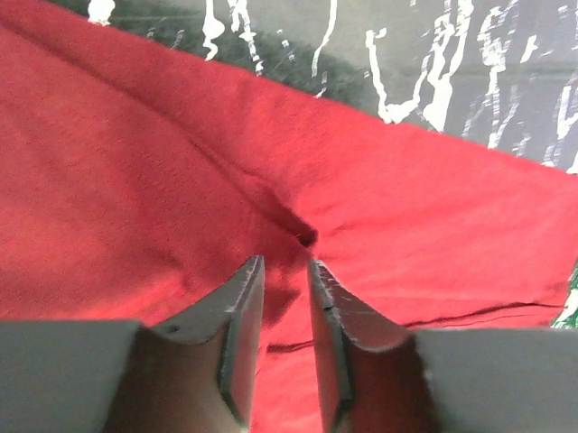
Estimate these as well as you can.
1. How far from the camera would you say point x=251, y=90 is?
6.1 inches
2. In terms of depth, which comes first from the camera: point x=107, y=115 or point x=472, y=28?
point x=107, y=115
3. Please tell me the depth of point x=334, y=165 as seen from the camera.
7.5 inches
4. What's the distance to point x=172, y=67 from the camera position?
5.4 inches
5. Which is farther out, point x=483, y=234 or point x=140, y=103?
point x=483, y=234
